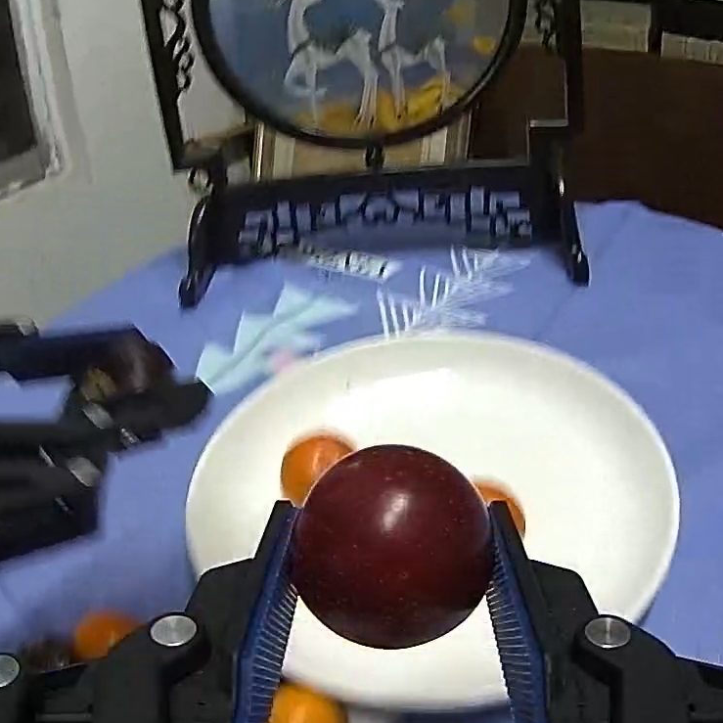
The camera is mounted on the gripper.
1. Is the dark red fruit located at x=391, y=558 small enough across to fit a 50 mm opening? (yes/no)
yes
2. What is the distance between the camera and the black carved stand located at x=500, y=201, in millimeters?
579 mm
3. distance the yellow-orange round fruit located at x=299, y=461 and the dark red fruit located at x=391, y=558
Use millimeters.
217 mm
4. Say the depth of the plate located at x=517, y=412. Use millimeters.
377 mm
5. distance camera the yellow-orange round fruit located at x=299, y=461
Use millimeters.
307 mm
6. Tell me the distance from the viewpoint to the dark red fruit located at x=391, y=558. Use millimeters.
96 mm
